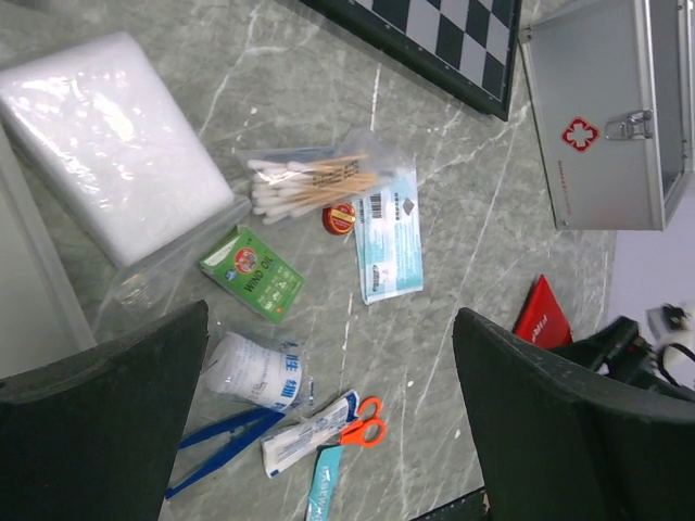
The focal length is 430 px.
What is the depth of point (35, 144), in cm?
17.6
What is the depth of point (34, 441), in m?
0.067
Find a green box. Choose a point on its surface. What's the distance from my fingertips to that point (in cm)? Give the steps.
Where the fingertips would meet: at (329, 313), depth ~ 14.9 cm
Green box: at (242, 265), depth ~ 24.8 cm
Forward = object depth - fingertip depth = 24.8 - 14.9 = 9.9 cm
Right of the fingertips ~ -5.4 cm
Down from the fingertips ~ -1.6 cm
Distance = sqrt(forward**2 + right**2 + down**2) = sqrt(9.9**2 + (-5.4)**2 + (-1.6)**2) = 11.4 cm
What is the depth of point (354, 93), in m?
0.316
